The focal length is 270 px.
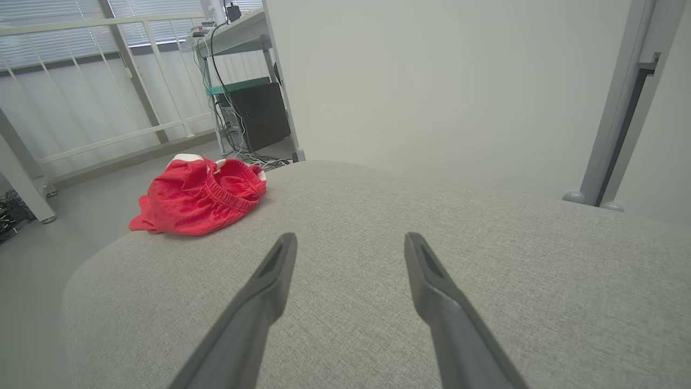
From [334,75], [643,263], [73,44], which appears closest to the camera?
[643,263]

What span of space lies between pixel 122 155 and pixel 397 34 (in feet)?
10.217

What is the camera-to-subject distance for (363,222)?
1.034 ft

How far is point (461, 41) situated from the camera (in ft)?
1.911

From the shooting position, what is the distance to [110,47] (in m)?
2.328

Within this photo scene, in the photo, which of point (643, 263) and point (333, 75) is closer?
point (643, 263)

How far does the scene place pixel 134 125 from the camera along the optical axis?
104.10 inches

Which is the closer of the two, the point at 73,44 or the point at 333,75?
the point at 333,75

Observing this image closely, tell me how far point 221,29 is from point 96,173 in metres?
2.270

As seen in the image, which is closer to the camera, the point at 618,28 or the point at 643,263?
the point at 643,263

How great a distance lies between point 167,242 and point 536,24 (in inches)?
28.87

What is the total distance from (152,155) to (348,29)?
2934 mm

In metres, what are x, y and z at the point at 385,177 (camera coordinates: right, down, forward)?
(0.068, -0.067, 0.456)

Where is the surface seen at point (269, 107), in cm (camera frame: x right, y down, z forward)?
(-67.0, -96.0, 234.8)

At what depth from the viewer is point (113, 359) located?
0.721ft

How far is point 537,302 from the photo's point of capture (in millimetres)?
187

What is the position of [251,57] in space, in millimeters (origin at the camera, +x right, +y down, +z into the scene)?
(-886, -1505, 2496)

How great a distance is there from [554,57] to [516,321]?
560mm

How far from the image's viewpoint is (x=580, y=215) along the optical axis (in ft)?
0.930

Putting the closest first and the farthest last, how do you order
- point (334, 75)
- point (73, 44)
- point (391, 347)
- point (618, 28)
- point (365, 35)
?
point (391, 347)
point (618, 28)
point (365, 35)
point (334, 75)
point (73, 44)

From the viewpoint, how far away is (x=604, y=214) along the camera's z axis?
0.924 ft

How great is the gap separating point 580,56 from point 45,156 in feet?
12.034

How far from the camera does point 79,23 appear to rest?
2.131m
